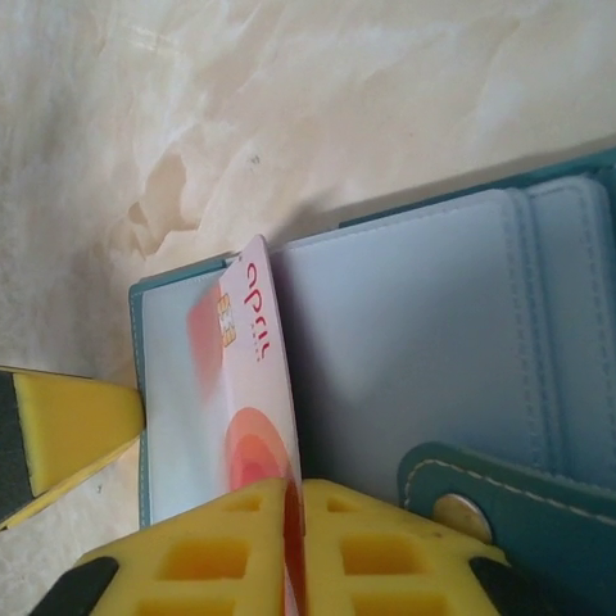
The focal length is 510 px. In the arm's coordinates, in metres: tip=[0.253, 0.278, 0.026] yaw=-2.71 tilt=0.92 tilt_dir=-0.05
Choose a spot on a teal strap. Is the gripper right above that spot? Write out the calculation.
Teal strap: pixel (551, 513)
Spot straight below the gripper: (360, 479)
Gap right in the picture ~ 0.044 m
Gap up in the picture ~ 0.013 m, ignoring height (the point only appears below the landing spot because of the viewpoint)
Picture right, in the arm's axes = (cos(yaw), sin(yaw)) = (cos(-2.71), sin(-2.71)) = (-0.908, -0.418)
Picture up, in the arm's axes = (-sin(yaw), cos(yaw)) = (0.418, -0.908)
Move = gap right * picture right + gap up * picture up = 0.044 * (-0.908, -0.418) + 0.013 * (0.418, -0.908) = (-0.035, -0.030) m
Goal = tip + move = (0.253, 0.278) + (-0.035, -0.030) = (0.218, 0.248) m
Distance to move = sqrt((-0.035)**2 + (-0.030)**2) = 0.046 m
Lined up (within 0.02 m)? 0.046 >= 0.02, so no
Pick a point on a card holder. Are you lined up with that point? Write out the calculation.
Card holder: pixel (422, 334)
Spot straight below the gripper: (360, 479)
Gap right in the picture ~ 0.021 m
Gap up in the picture ~ 0.032 m
Picture right, in the arm's axes = (cos(yaw), sin(yaw)) = (cos(-2.71), sin(-2.71)) = (-0.908, -0.418)
Picture up, in the arm's axes = (-sin(yaw), cos(yaw)) = (0.418, -0.908)
Move = gap right * picture right + gap up * picture up = 0.021 * (-0.908, -0.418) + 0.032 * (0.418, -0.908) = (-0.006, -0.038) m
Goal = tip + move = (0.253, 0.278) + (-0.006, -0.038) = (0.247, 0.240) m
Distance to move = sqrt((-0.006)**2 + (-0.038)**2) = 0.038 m
Lined up (within 0.02 m)? 0.038 >= 0.02, so no
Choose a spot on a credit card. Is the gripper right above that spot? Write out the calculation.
Credit card: pixel (256, 372)
Spot straight below the gripper: (360, 479)
Gap right in the picture ~ -0.017 m
Gap up in the picture ~ 0.021 m
Picture right, in the arm's axes = (cos(yaw), sin(yaw)) = (cos(-2.71), sin(-2.71)) = (-0.908, -0.418)
Picture up, in the arm's axes = (-sin(yaw), cos(yaw)) = (0.418, -0.908)
Move = gap right * picture right + gap up * picture up = -0.017 * (-0.908, -0.418) + 0.021 * (0.418, -0.908) = (0.024, -0.012) m
Goal = tip + move = (0.253, 0.278) + (0.024, -0.012) = (0.277, 0.266) m
Distance to move = sqrt(0.024**2 + (-0.012)**2) = 0.027 m
Lined up (within 0.02 m)? 0.027 >= 0.02, so no
